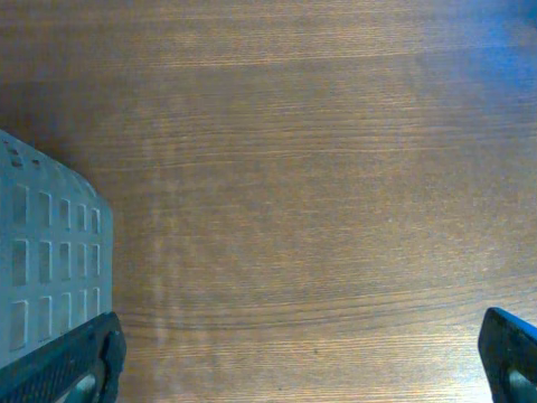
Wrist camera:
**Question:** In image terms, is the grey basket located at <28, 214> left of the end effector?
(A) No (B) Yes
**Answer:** B

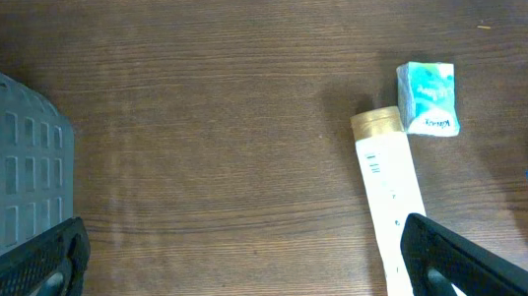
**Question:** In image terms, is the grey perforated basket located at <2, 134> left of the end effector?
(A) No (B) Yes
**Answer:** B

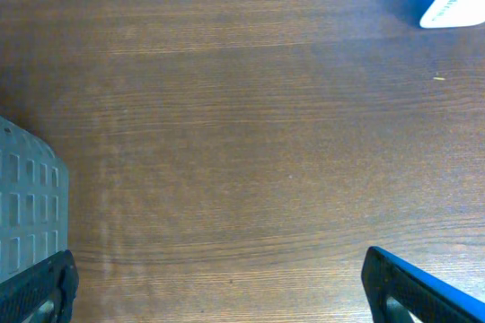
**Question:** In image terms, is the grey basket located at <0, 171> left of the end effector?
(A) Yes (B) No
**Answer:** A

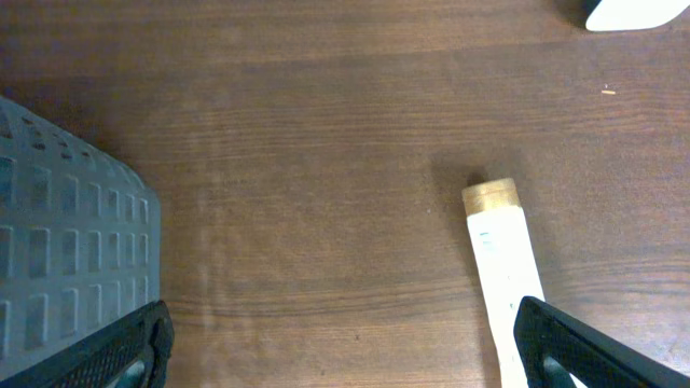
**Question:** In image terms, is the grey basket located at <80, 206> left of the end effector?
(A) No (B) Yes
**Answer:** B

